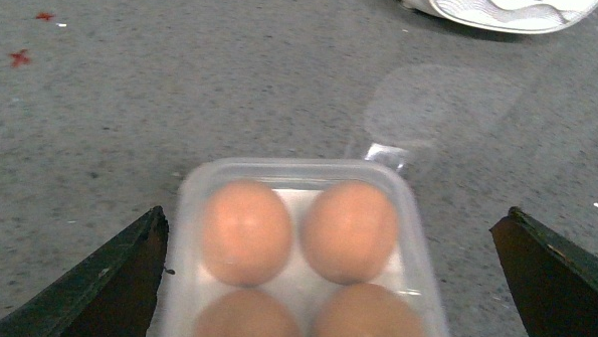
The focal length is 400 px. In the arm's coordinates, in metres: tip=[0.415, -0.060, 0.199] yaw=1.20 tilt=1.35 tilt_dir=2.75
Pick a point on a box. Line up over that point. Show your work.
Box: pixel (416, 233)
Spot straight below the gripper: (300, 316)
Error right in the picture ≈ 0.057 m
Error up in the picture ≈ 0.047 m
Picture right, in the arm's axes = (cos(yaw), sin(yaw)) = (cos(1.20), sin(1.20)) = (0.362, 0.932)
Picture up, in the arm's axes = (-sin(yaw), cos(yaw)) = (-0.932, 0.362)
Move = error right × picture right + error up × picture up = 0.057 × (0.362, 0.932) + 0.047 × (-0.932, 0.362) = (-0.023, 0.070) m
Goal = tip + move = (0.415, -0.060) + (-0.023, 0.070) = (0.392, 0.010) m
Length of the move = √((-0.023)² + 0.070²) = 0.074 m
Already lined up (within 0.02 m)? 0.074 ≥ 0.02, so no
